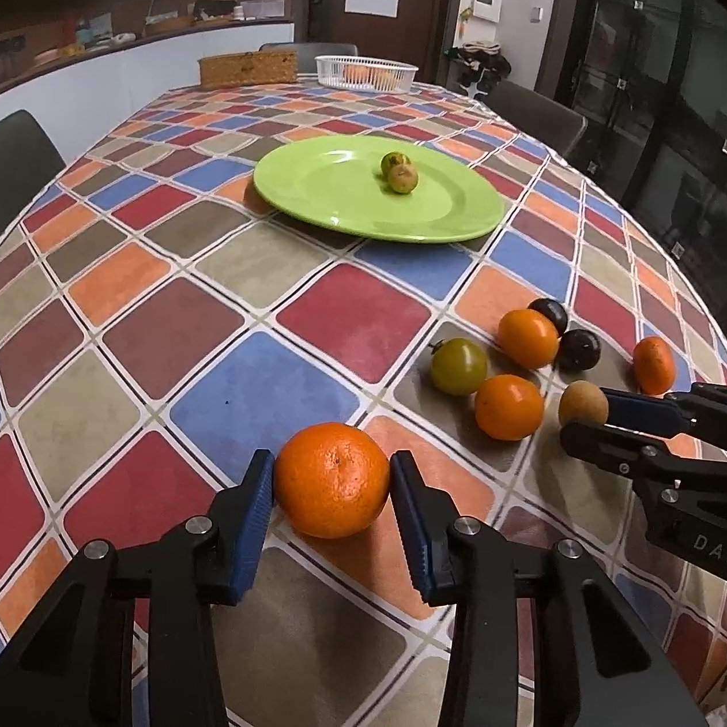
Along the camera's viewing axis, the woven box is 64cm out.
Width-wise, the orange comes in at 4cm.
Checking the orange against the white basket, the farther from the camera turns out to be the white basket.
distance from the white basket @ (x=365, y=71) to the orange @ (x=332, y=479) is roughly 88cm
